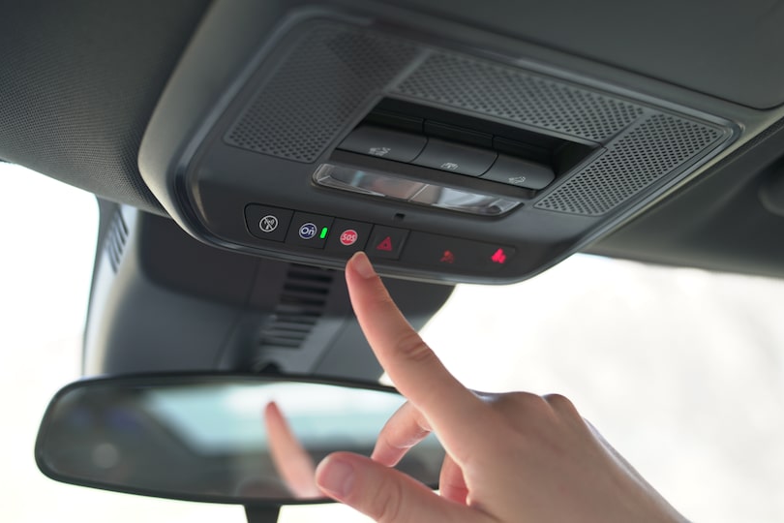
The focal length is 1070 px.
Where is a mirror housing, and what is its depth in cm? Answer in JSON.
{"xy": [215, 434], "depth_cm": 68.0}
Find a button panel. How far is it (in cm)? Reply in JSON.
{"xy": [373, 240], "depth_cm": 52.2}
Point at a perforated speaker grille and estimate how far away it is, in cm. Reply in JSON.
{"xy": [518, 97], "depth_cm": 43.3}
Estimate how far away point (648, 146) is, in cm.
47.7
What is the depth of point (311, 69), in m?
0.409
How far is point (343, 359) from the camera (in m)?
0.746
